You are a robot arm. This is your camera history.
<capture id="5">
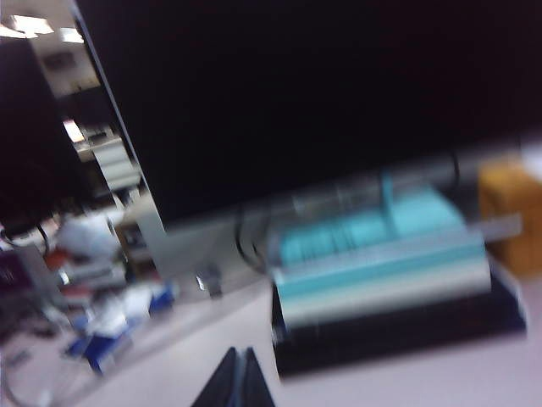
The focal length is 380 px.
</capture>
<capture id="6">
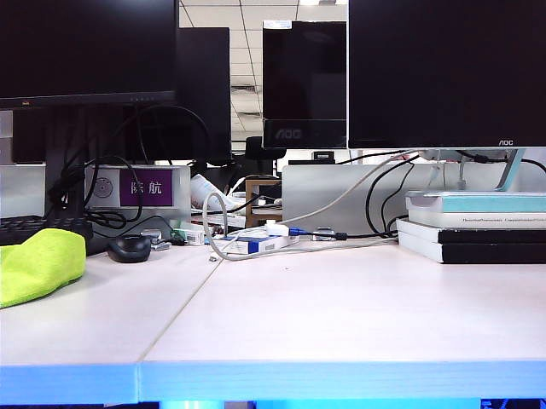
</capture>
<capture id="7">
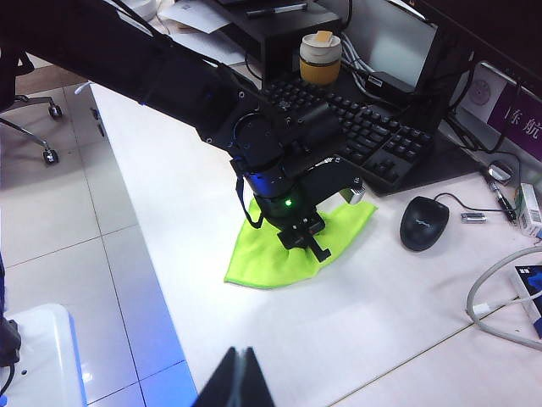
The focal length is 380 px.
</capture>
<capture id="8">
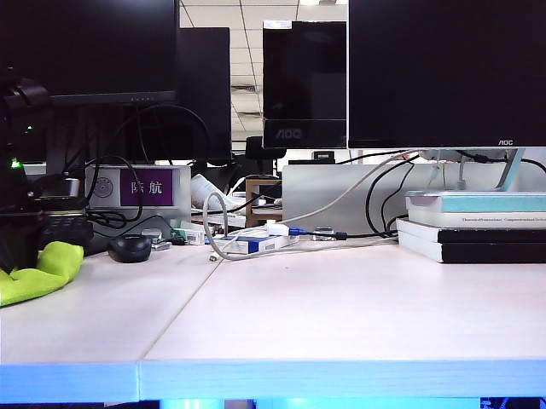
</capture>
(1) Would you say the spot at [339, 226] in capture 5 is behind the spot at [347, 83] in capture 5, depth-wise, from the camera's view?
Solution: Yep
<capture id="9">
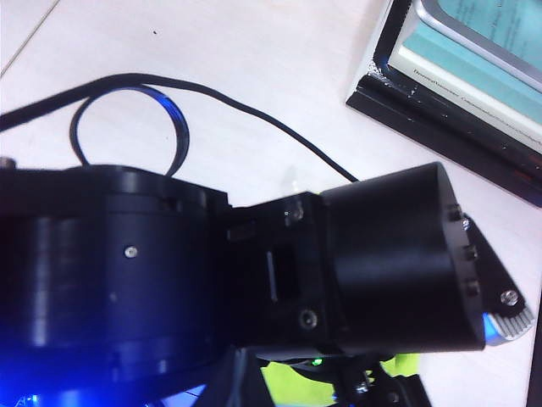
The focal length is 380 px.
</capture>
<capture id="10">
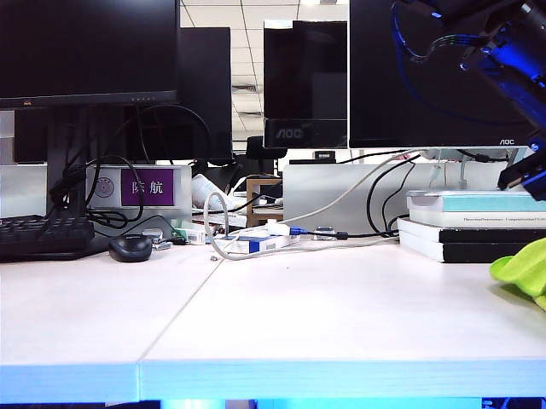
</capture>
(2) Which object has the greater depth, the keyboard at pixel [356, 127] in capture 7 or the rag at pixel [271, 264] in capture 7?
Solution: The keyboard
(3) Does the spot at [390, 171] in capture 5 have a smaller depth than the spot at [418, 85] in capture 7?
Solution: Yep
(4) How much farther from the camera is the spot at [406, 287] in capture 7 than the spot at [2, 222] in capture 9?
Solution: 44.3cm
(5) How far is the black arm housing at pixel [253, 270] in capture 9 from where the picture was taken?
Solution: Roughly 11.8cm
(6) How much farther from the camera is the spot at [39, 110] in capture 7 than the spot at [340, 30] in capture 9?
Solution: 169.8cm
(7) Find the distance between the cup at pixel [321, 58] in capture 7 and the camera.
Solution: Roughly 76.6cm
